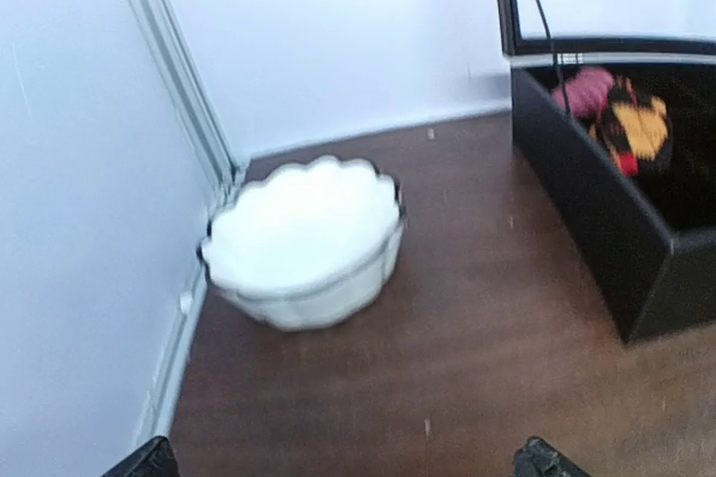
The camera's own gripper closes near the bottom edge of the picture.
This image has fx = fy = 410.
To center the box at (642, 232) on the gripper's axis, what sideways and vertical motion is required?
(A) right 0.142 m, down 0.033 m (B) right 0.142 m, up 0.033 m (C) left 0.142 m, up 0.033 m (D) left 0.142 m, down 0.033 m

(B) right 0.142 m, up 0.033 m

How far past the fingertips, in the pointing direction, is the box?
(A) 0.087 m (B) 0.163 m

(A) 0.087 m

